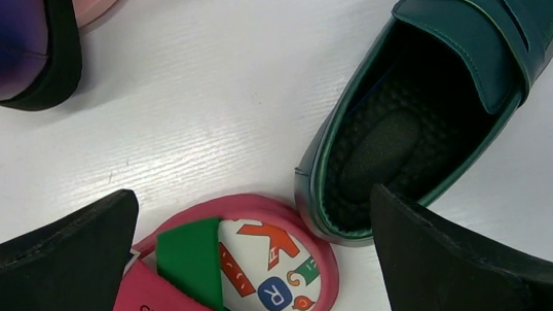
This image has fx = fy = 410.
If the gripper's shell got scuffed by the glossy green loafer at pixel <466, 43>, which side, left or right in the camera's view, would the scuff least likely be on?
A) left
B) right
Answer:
A
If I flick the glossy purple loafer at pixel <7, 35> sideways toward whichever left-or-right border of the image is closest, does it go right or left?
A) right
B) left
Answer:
B
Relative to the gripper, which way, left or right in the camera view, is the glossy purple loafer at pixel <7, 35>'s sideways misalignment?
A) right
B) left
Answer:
B
